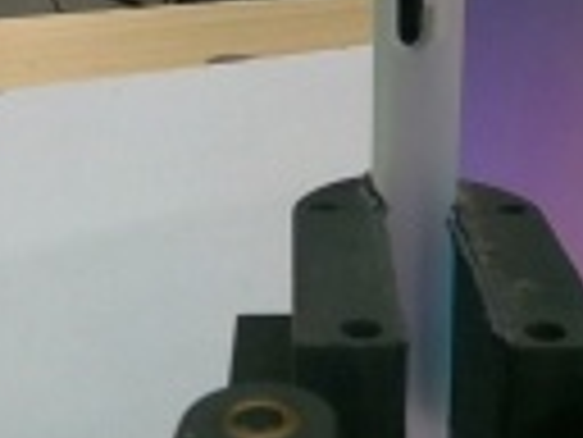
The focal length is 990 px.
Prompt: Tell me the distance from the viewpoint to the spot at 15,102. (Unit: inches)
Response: Roughly 16.6 inches

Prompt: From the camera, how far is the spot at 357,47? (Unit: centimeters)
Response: Roughly 59.1 centimeters

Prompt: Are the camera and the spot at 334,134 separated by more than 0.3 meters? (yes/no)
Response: Yes

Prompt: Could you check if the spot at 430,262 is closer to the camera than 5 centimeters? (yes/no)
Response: No

